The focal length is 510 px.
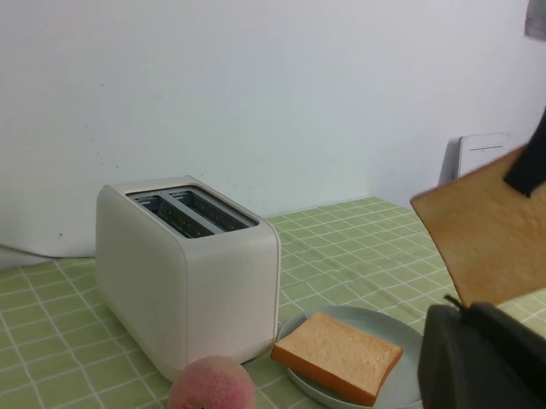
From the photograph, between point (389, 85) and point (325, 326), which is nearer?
point (325, 326)

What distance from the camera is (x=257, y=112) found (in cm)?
96.6

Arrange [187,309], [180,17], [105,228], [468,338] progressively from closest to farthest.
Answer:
[468,338]
[187,309]
[105,228]
[180,17]

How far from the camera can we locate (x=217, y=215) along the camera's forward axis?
60.5cm

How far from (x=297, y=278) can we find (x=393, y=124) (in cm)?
57.4

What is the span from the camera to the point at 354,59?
107.8 centimetres

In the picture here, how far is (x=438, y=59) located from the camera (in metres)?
1.251

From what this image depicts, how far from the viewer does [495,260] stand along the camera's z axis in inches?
18.98

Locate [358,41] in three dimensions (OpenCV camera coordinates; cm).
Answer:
(17.5, -33.6, 106.9)

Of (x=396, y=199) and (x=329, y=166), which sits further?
(x=396, y=199)

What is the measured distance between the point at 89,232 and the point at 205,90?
1.012 ft

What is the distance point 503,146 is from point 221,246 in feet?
4.322

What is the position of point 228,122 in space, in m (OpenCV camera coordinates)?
(-0.081, -0.150, 0.933)

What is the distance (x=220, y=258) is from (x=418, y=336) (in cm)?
30.7

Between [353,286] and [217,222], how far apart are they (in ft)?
0.984

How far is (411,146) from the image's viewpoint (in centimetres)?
129.8

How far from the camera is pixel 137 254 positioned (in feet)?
1.781

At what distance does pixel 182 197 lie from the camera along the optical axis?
0.648m

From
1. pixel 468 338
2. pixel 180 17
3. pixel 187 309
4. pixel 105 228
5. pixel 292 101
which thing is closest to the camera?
pixel 468 338

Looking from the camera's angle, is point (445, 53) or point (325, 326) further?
point (445, 53)

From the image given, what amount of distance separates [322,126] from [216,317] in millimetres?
662

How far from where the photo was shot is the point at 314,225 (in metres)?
1.050

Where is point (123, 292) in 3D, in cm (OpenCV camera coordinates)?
(-17.1, 10.1, 58.4)
